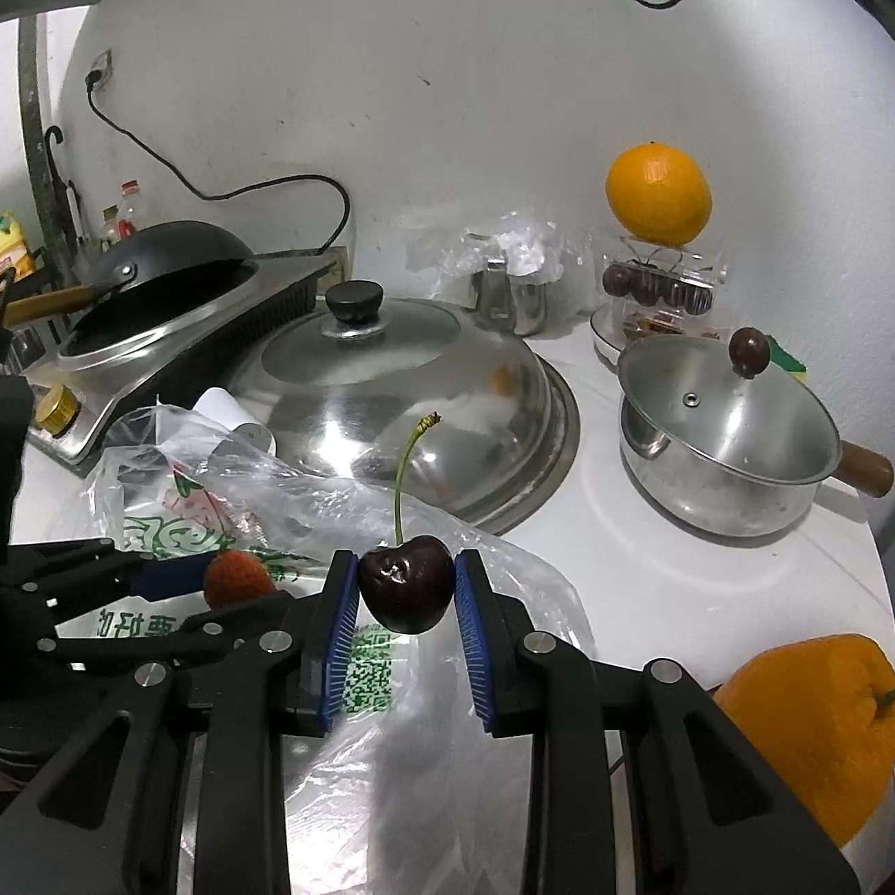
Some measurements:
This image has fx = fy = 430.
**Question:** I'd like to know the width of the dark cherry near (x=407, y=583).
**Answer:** 1.1in

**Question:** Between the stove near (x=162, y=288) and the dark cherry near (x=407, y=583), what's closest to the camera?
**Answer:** the dark cherry

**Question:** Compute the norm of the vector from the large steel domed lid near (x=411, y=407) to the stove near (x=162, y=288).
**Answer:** 14.5in

